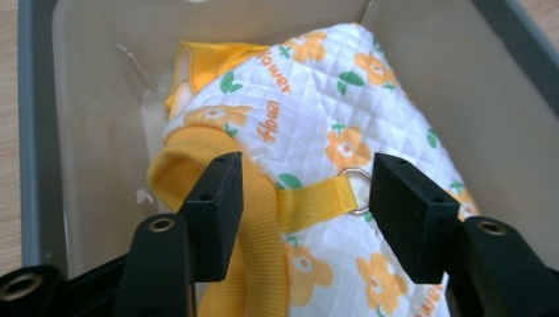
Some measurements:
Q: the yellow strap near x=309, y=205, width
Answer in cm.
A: About 1.7 cm across.
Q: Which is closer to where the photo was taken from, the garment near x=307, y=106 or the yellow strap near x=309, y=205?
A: That's the yellow strap.
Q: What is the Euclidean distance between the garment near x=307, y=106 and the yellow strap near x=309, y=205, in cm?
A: Just about 5.8 cm.
